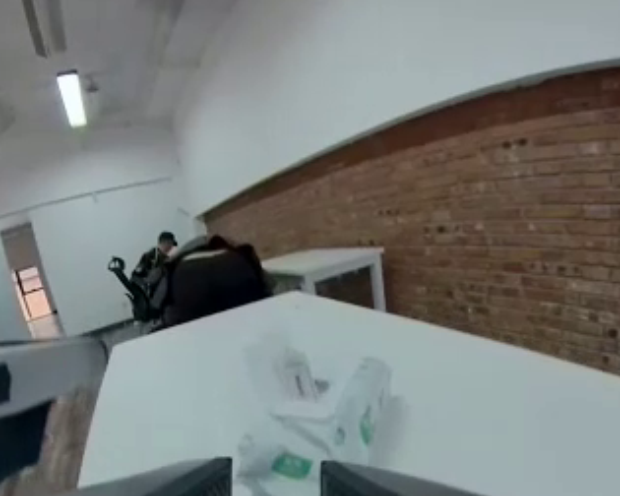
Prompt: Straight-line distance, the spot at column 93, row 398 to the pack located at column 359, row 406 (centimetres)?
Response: 255.7

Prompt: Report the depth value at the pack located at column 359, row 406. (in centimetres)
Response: 21.7

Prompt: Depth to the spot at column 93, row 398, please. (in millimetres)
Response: 1771

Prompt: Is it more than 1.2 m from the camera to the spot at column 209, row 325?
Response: no

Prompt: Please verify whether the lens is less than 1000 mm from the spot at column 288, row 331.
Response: yes

